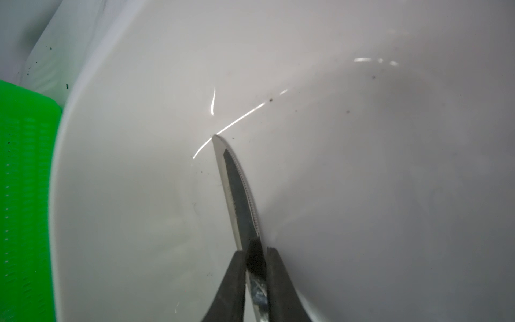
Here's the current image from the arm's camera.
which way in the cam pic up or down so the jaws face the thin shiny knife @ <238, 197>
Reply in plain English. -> To face the thin shiny knife @ <238, 197> head-on, the arm should shift in its camera frame up.
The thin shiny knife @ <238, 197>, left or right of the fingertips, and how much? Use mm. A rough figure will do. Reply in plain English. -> The sideways correction needed to align the end effector with the thin shiny knife @ <238, 197> is 8 millimetres to the left.
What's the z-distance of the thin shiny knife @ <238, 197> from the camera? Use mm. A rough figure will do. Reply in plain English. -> The picture puts the thin shiny knife @ <238, 197> at a depth of 103 millimetres.
